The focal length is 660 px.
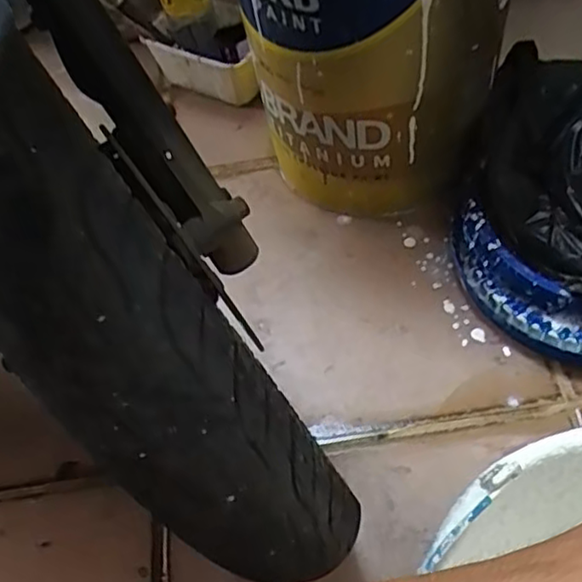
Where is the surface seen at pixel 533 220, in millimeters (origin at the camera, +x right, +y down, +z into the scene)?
(260, -74, 696)

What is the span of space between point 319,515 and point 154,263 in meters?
0.144

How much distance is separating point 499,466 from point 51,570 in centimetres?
42.5

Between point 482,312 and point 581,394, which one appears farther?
point 482,312

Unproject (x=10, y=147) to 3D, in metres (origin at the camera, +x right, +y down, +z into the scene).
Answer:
(-0.097, -0.049, 0.243)

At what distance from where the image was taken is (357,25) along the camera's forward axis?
58.3 cm

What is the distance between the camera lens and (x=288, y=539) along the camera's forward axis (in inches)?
12.08

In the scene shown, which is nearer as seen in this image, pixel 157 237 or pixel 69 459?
pixel 157 237

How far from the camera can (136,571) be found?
586mm

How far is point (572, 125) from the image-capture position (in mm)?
707

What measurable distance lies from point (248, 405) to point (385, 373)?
416 mm

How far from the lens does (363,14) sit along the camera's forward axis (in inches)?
22.63

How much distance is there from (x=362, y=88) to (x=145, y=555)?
0.477m

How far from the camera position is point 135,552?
23.37 inches

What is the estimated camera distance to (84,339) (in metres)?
0.242

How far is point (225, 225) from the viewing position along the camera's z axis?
0.479 m

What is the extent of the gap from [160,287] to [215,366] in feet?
0.122

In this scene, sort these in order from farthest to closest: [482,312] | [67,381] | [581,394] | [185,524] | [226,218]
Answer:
1. [482,312]
2. [581,394]
3. [226,218]
4. [185,524]
5. [67,381]

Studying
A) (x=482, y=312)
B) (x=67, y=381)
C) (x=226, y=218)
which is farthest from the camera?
(x=482, y=312)

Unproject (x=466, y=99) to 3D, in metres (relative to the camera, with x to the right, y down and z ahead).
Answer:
(0.186, -0.199, 0.700)

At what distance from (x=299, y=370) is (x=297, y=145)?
0.253 m

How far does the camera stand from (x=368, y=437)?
626 mm

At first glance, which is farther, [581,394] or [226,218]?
[581,394]
